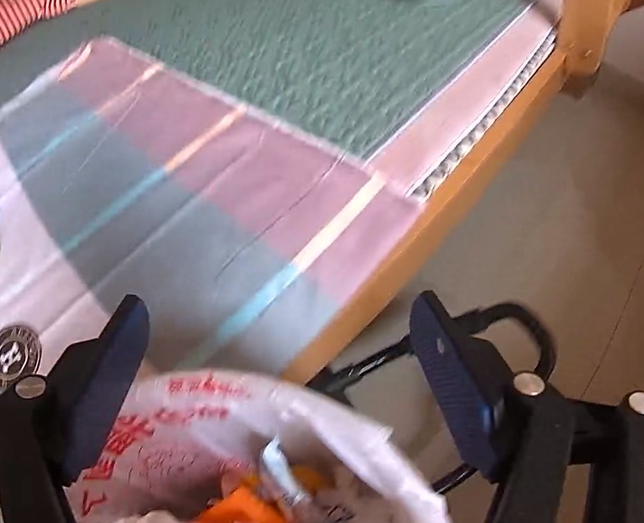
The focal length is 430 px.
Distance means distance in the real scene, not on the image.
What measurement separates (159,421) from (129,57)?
0.610 metres

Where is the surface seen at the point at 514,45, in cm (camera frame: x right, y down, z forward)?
(31.4, -32.5, 56.8)

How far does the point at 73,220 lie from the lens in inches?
17.34

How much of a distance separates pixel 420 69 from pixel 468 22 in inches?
7.02

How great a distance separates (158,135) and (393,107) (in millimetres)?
301

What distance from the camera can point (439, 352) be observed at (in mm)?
102

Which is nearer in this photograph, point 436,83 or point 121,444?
point 121,444

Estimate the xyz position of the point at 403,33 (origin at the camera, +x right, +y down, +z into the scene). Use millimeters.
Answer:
(134, -349, 592)

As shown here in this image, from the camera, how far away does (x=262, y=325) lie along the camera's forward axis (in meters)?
0.368

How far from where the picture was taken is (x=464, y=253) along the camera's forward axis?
859mm

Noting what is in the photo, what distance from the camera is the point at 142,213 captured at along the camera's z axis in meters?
0.438

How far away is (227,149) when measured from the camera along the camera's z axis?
478 millimetres

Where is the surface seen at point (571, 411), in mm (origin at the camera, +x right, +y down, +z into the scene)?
(49, 32, 71)

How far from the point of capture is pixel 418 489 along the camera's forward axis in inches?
8.03

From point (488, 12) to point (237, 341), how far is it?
0.666m

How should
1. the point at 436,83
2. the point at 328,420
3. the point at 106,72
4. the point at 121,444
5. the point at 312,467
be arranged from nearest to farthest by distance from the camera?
the point at 328,420 < the point at 121,444 < the point at 312,467 < the point at 436,83 < the point at 106,72

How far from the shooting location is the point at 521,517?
51mm

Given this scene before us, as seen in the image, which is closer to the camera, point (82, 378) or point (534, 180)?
point (82, 378)

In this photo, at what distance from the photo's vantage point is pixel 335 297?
38.3 cm

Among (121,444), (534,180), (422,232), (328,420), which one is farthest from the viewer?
(534,180)

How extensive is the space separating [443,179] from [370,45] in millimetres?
269

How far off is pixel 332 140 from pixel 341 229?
123mm

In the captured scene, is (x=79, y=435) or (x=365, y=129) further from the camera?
(x=365, y=129)
